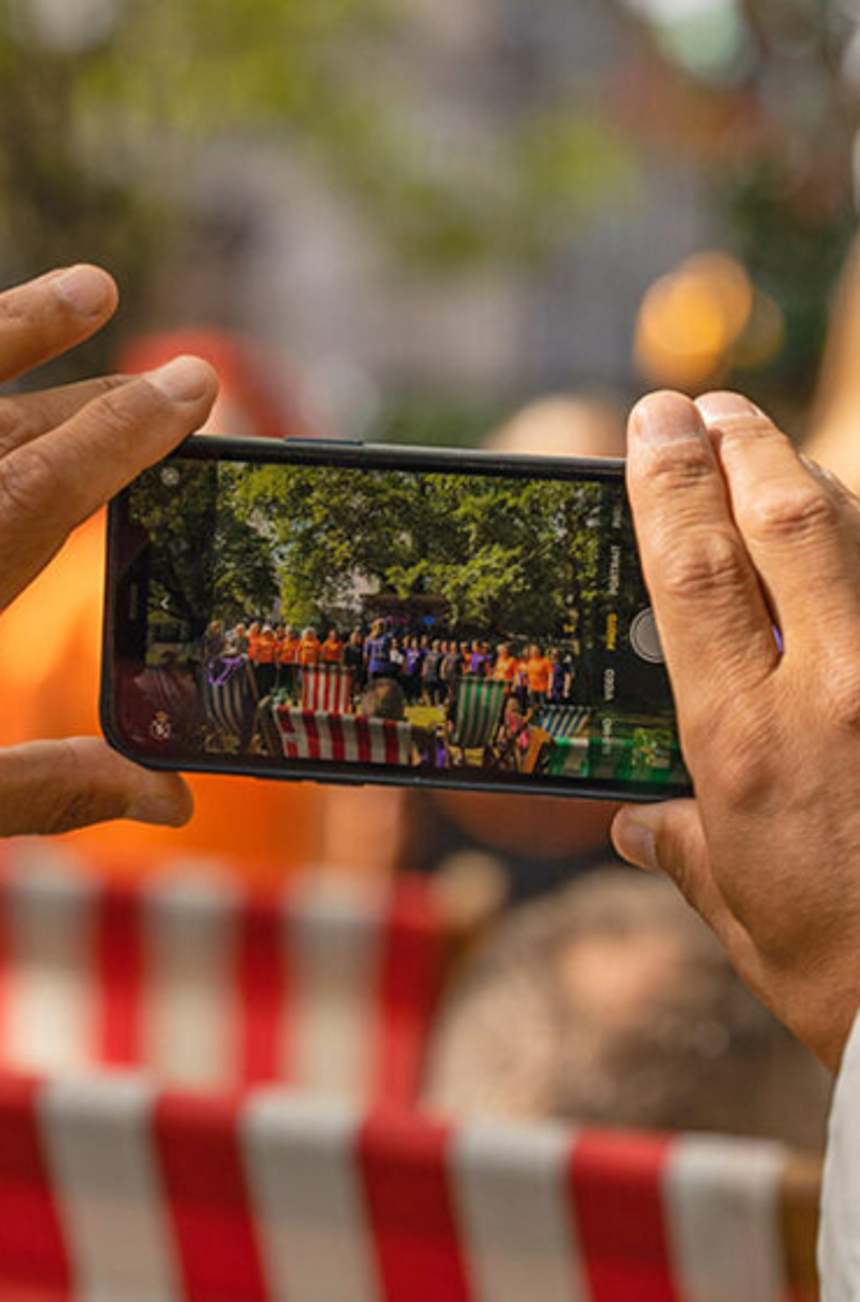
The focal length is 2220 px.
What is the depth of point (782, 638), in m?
0.49
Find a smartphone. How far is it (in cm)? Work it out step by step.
Location: (387, 619)
Opposite edges: (108, 587), (661, 656)
Size in pixels = sqrt((661 - 108)**2 + (656 - 587)**2) = 557 px
Physical size ~ 14.0 cm
Distance = focal length * physical size / size in pixels = 2220 * 14.0 / 557 = 55.8 cm
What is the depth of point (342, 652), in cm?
55.7
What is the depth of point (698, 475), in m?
0.51
